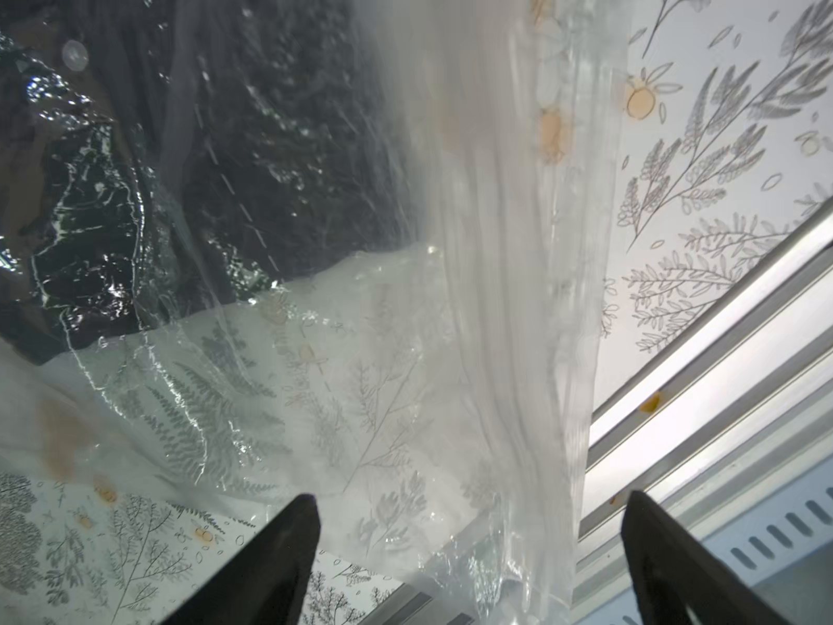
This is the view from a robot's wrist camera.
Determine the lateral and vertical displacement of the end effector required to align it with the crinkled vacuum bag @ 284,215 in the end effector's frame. The gripper should go 0.090 metres to the left and 0.048 metres up.
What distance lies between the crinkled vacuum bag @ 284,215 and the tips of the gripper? It's 0.154 metres.
